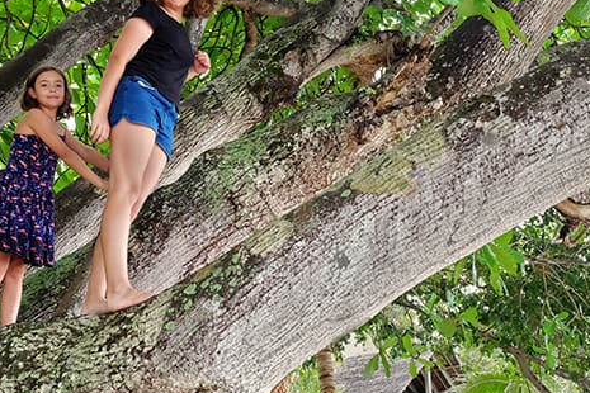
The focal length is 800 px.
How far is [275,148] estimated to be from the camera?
240 cm

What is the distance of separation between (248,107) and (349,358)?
90.2 ft

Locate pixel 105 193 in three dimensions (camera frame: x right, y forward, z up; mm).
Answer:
(-693, 2960, 11)

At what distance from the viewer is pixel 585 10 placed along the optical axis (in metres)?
2.91

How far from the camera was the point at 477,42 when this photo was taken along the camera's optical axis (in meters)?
2.53

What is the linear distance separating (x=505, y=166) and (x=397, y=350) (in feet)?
15.8

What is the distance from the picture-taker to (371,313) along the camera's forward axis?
1714mm

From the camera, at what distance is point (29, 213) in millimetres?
2969

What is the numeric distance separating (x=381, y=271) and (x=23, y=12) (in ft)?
14.3

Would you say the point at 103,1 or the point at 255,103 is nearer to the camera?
the point at 255,103

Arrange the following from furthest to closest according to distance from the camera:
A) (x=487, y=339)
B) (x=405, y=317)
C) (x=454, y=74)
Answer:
(x=405, y=317)
(x=487, y=339)
(x=454, y=74)

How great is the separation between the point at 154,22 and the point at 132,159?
1.90 feet

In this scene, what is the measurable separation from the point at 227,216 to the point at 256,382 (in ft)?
2.69

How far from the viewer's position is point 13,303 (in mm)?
2554

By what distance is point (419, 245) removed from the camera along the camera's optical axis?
1665 mm

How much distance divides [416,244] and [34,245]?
166 centimetres

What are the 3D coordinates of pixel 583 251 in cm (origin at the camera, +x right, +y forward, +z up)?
(275, 760, -53)

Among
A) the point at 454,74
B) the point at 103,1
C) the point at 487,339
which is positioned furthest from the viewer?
the point at 487,339

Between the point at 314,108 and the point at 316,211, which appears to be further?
the point at 314,108

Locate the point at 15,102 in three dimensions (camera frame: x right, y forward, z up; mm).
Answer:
(-1095, 3181, 370)

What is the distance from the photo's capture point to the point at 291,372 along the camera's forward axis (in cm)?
166

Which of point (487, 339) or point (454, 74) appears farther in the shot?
point (487, 339)

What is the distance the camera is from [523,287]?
317 inches
